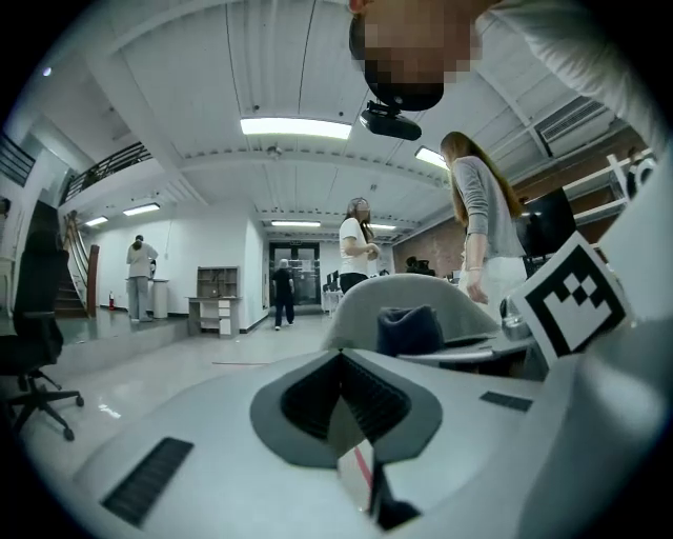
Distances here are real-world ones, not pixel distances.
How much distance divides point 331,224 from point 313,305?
2598mm

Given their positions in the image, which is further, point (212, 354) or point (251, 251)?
point (251, 251)

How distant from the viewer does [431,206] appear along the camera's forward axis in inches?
150.91

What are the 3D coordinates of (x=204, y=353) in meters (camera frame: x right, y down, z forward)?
(-1.699, 1.064, 1.550)

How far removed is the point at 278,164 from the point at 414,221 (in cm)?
439.2

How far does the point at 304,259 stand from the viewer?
5.078m

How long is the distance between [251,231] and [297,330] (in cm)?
241.6

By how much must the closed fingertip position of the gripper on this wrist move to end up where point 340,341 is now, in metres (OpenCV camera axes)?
(-0.003, 0.051, 0.111)

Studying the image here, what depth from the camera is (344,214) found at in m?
4.326

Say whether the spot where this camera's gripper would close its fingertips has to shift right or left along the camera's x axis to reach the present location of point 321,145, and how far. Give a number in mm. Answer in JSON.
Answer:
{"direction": "left", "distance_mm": 241}

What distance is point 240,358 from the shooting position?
1.582 metres

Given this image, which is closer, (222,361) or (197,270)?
(222,361)

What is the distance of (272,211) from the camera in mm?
3834

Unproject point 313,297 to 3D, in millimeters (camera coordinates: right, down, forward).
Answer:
(-727, 854, 4942)

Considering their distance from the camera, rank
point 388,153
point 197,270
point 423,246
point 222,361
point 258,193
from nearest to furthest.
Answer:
point 222,361 < point 388,153 < point 197,270 < point 258,193 < point 423,246

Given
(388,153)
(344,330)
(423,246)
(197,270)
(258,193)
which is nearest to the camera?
(344,330)

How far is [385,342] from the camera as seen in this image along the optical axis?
15.3 cm

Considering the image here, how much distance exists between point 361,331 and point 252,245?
3779mm

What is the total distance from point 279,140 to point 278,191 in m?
1.310

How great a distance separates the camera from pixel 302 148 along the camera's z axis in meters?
2.035

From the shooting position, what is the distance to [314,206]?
151.60 inches

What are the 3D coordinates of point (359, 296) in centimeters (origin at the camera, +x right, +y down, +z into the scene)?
(3.8, 4.4, 26.5)

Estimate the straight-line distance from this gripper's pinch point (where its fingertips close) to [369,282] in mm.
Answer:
184

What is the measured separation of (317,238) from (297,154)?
3.119 metres

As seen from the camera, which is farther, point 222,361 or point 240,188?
point 240,188

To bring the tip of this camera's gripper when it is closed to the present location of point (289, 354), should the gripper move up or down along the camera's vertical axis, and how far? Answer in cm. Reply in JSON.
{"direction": "down", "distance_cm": 102.0}

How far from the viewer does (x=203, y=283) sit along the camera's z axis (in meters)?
2.534
